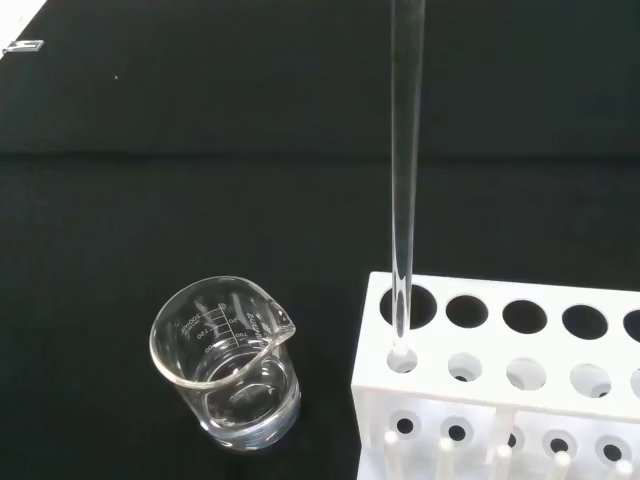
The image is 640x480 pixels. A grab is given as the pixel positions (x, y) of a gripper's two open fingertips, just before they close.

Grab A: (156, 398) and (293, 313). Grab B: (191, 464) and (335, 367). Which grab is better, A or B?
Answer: A

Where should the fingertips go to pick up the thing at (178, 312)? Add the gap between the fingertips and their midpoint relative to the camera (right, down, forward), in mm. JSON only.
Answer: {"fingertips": [[153, 392], [301, 317]], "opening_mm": 90, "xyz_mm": [-52, 63, 341]}

